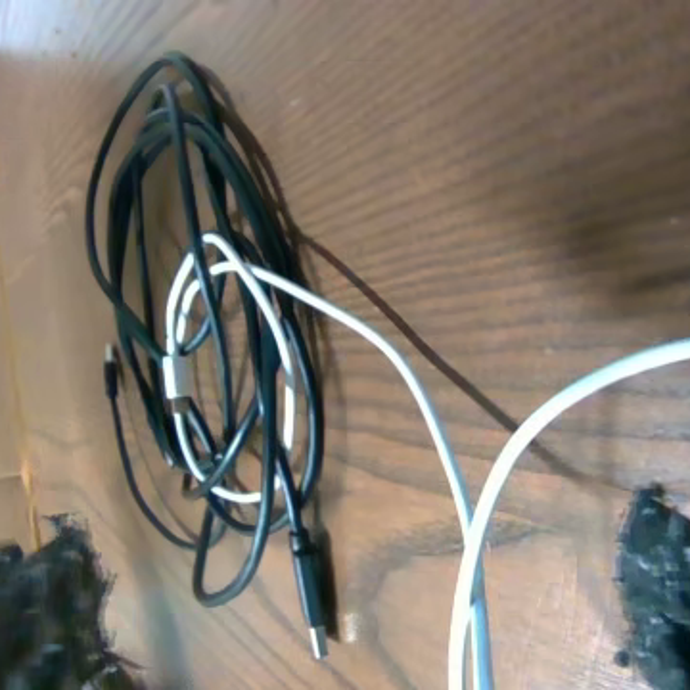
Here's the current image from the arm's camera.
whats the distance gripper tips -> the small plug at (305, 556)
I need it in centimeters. 12.7
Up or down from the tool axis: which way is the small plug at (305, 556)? down
